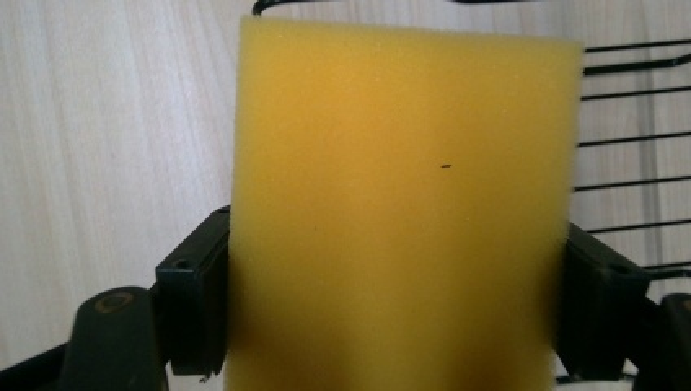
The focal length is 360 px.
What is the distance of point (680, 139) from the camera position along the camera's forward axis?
0.584 feet

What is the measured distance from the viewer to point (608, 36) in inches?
6.78

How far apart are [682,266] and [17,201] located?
0.330 meters

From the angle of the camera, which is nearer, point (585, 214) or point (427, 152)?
point (427, 152)

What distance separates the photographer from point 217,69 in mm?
165

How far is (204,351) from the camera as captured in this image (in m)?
0.062

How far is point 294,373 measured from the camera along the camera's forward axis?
64 millimetres

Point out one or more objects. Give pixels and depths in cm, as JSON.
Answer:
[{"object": "sponge", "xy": [400, 202], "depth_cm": 6.0}]

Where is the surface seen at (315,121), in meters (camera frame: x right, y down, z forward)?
(-0.005, -0.012, 0.059)

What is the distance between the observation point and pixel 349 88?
0.193ft

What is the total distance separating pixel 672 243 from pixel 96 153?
0.951 ft

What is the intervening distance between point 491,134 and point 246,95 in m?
0.043

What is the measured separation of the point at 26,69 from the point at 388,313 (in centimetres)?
19.8

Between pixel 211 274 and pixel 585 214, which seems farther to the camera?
pixel 585 214

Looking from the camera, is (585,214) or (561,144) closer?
(561,144)

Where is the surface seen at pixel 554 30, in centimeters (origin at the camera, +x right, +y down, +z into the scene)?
(10.2, -8.0, 17.1)

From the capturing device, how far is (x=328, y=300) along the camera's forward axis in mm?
62

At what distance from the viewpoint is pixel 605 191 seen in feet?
0.584
